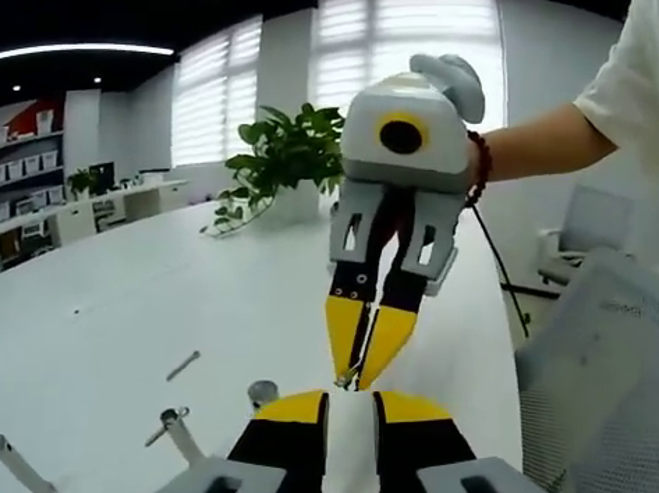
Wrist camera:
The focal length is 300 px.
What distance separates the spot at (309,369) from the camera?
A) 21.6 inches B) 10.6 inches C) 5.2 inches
B
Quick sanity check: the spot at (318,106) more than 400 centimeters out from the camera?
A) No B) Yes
A
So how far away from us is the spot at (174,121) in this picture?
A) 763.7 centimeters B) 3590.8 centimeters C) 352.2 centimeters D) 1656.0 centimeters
C
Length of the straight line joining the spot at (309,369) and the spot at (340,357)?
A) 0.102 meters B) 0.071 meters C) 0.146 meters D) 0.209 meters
C
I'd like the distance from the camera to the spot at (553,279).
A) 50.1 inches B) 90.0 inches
A
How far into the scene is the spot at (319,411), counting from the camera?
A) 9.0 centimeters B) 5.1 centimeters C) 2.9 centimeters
A
